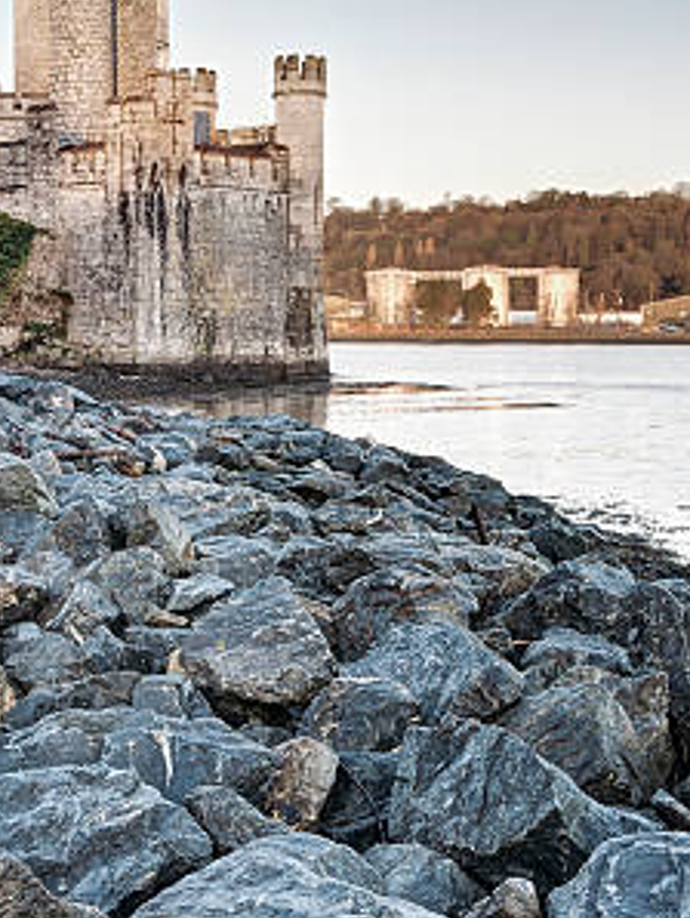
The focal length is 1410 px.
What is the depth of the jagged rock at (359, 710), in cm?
369.5
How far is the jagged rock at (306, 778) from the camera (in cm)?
324.9
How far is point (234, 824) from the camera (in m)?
2.904
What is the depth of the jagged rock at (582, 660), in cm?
466.0
